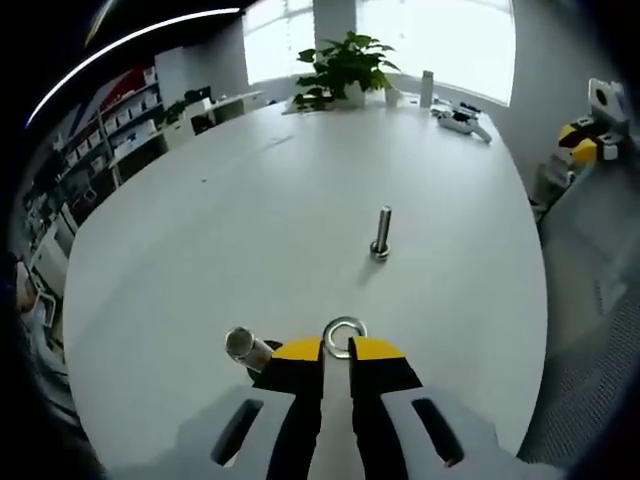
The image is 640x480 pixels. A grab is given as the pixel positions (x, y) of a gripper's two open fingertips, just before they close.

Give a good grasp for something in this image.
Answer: [[365, 230], [399, 237]]

